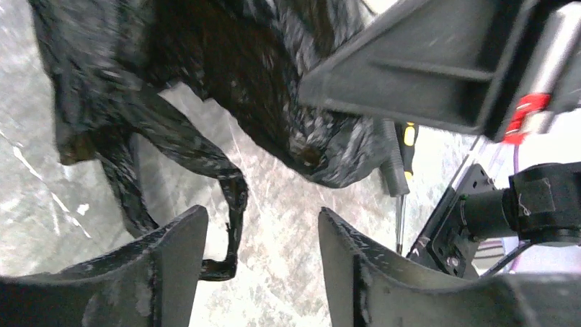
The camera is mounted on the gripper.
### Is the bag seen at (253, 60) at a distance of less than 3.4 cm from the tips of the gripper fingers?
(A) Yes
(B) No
B

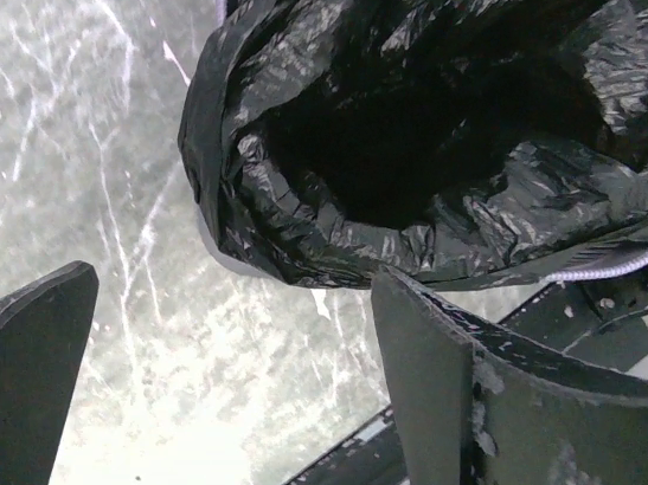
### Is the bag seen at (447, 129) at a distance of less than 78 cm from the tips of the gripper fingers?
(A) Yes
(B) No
A

